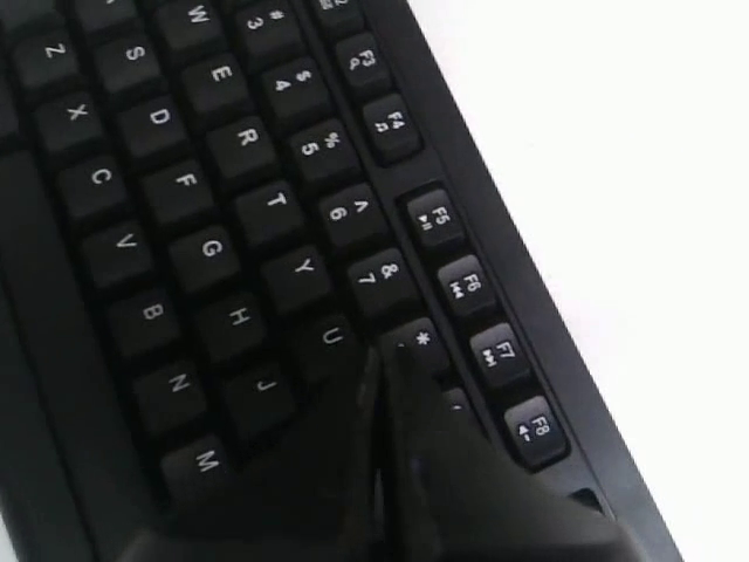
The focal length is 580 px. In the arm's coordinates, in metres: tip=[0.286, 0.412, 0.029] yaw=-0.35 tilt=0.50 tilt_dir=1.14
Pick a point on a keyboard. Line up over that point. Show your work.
Keyboard: pixel (242, 201)
Spot straight below the gripper: (375, 408)
Error right in the image: about -0.034 m
Error up in the image: about 0.050 m
Image right, in the arm's axes = (cos(yaw), sin(yaw)) = (cos(-0.35), sin(-0.35)) = (0.939, -0.343)
Image up, in the arm's axes = (-sin(yaw), cos(yaw)) = (0.343, 0.939)
Move = error right * image right + error up * image up = -0.034 * (0.939, -0.343) + 0.050 * (0.343, 0.939) = (-0.015, 0.059) m
Target = tip + move = (0.286, 0.412) + (-0.015, 0.059) = (0.271, 0.471) m
Distance to move = sqrt((-0.015)^2 + 0.059^2) = 0.061 m
Lined up to begin with (within 0.02 m)? 0.061 >= 0.02, so no
